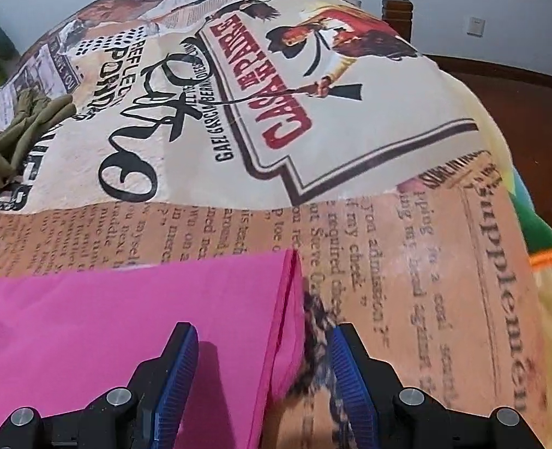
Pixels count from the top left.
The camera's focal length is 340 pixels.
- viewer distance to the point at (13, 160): 24 centimetres.
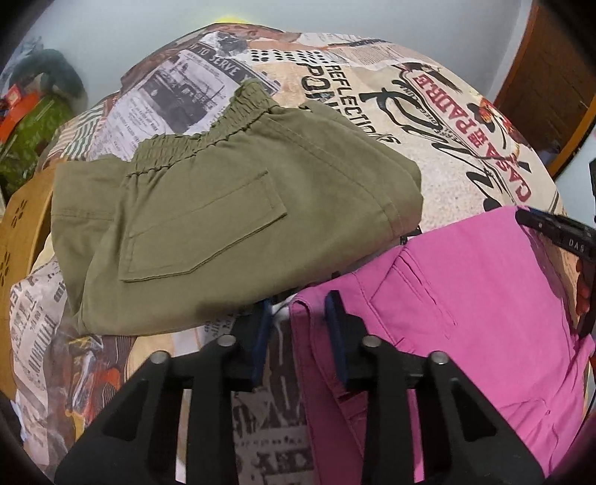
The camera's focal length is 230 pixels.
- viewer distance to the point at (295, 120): 16 centimetres.
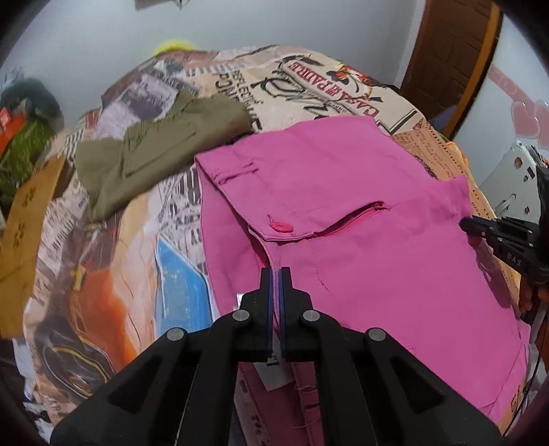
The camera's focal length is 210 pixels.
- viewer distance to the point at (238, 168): 22 centimetres.
